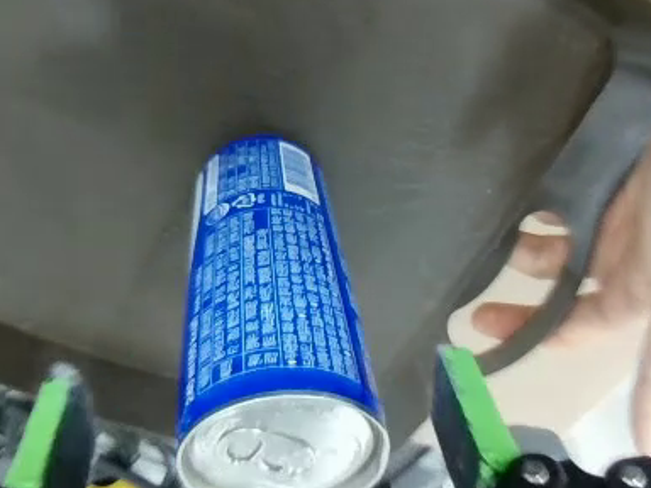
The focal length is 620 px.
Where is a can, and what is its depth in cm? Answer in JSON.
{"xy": [282, 431], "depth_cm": 13.6}
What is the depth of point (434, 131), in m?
0.246
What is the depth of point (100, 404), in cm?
27.9
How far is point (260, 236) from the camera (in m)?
0.181
